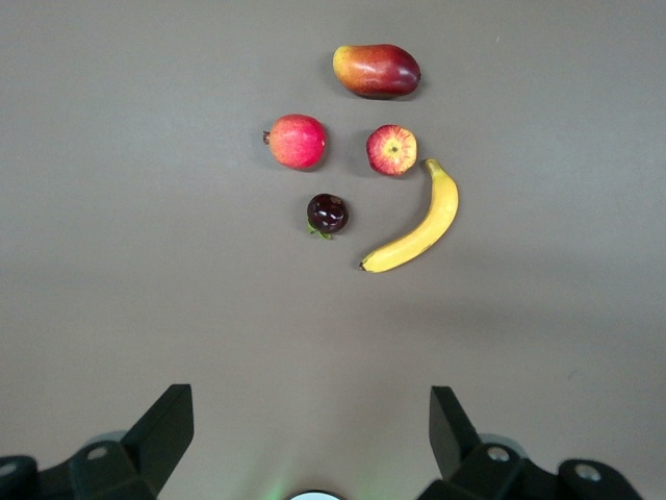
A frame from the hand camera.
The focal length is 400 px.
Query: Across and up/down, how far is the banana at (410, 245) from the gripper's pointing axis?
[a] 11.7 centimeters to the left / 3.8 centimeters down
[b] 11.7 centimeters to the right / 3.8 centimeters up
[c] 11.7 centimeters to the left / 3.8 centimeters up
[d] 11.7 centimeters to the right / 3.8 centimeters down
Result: [b] 11.7 centimeters to the right / 3.8 centimeters up
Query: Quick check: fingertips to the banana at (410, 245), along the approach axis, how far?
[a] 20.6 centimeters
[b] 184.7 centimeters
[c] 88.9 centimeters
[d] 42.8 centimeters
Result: [d] 42.8 centimeters
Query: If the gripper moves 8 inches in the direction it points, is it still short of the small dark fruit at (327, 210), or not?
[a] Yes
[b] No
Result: [a] Yes
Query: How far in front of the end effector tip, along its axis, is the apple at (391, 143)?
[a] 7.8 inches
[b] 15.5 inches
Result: [b] 15.5 inches
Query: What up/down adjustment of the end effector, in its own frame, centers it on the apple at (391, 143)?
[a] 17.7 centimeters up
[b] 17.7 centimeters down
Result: [a] 17.7 centimeters up
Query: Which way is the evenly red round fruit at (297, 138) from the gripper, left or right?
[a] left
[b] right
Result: [a] left
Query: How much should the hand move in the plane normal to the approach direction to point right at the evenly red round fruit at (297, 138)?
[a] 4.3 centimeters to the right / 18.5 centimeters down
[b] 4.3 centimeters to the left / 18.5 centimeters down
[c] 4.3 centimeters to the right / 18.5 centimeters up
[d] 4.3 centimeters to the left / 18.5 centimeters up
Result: [d] 4.3 centimeters to the left / 18.5 centimeters up
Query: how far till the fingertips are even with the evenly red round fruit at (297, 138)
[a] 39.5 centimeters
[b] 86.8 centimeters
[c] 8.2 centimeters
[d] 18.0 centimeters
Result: [a] 39.5 centimeters
